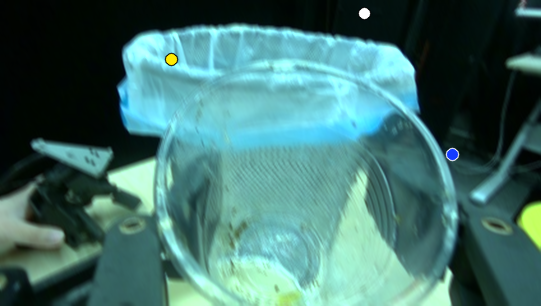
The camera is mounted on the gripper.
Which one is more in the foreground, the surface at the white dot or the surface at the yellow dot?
the surface at the yellow dot
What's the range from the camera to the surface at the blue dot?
~192 cm
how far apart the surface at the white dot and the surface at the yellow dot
~156 cm
